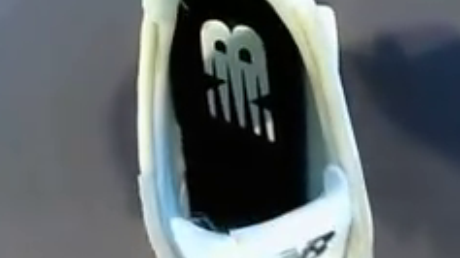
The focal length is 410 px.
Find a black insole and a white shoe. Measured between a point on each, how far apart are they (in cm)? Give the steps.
Black insole: at (235, 63), depth ≈ 18.1 cm
White shoe: at (239, 169), depth ≈ 19.2 cm
Gap in the image plane ≈ 4.9 cm
Depth gap = 19.2 - 18.1 = 1.1 cm
Distance = sqrt(gap in the image plane^2 + depth gap^2) = sqrt(4.9^2 + 1.1^2) = 5.0 cm
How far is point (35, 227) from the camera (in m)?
0.24
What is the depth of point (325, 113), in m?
0.14
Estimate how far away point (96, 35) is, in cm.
21.8
